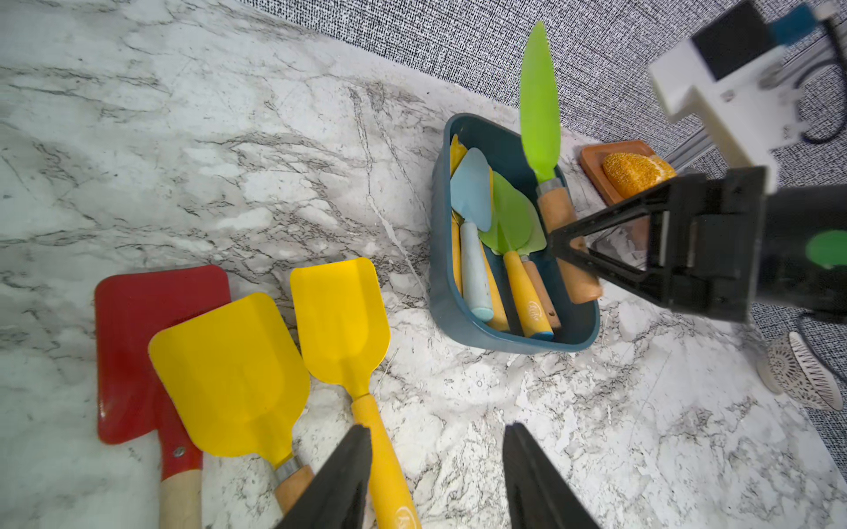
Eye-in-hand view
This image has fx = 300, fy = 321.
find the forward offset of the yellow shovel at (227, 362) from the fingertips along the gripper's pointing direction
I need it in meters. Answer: 0.076 m
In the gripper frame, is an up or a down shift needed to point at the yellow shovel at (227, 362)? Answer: Down
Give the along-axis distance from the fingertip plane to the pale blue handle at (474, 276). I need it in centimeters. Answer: 16.5 cm
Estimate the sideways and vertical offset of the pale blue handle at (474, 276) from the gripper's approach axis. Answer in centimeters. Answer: Right: 3.7 cm, down: 3.4 cm
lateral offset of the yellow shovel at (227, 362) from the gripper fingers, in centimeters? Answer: Left: 12.6 cm
